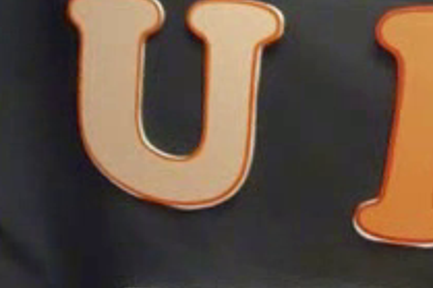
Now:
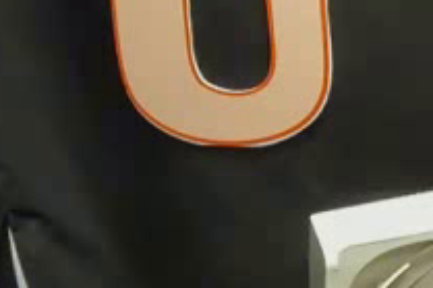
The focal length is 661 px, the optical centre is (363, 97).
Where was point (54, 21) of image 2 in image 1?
[37, 56]
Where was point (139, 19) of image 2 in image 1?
[100, 75]
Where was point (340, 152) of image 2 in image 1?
[246, 225]
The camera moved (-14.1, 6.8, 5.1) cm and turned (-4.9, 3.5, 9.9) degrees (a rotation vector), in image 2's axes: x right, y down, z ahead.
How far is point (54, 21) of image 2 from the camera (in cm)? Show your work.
Match in image 1: (37, 56)
Lens distortion: too large to triangulate
Depth ≈ 79.1 cm
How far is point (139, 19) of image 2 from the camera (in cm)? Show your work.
Match in image 1: (100, 75)
Lens distortion: too large to triangulate
Depth ≈ 75.9 cm
